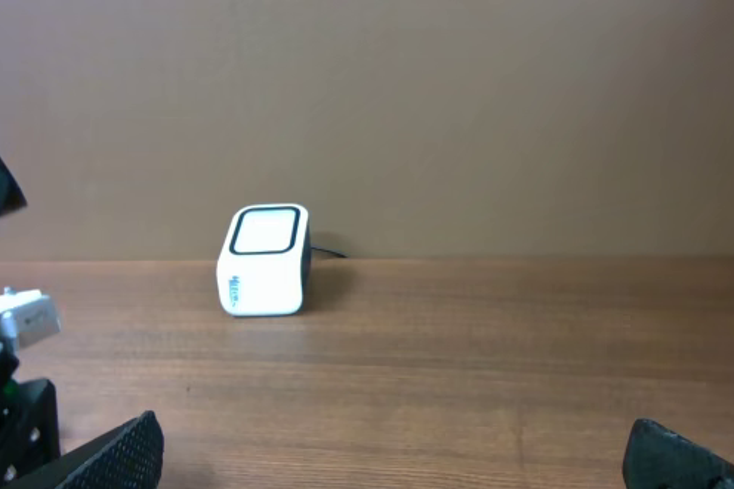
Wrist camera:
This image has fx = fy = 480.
[request] Would lining up on the white barcode scanner mean heading right? True or false?
[reply] false
[request] What is the depth value of the white barcode scanner?
[reply] Close to 20.3 in.
